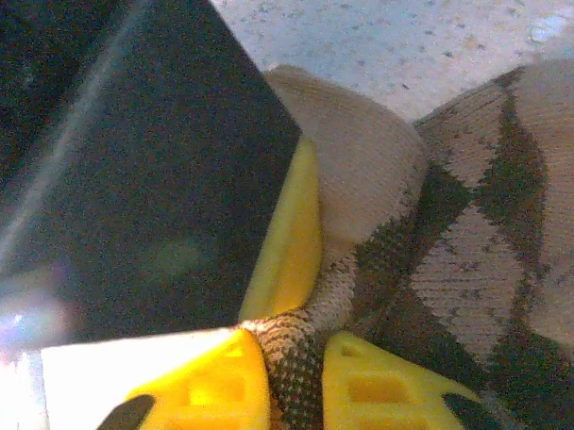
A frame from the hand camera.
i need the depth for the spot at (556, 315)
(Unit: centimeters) 7.5 centimeters
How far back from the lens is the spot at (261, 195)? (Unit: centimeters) 6.3 centimeters
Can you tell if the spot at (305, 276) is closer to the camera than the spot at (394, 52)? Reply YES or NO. YES
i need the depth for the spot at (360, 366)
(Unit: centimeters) 7.3 centimeters
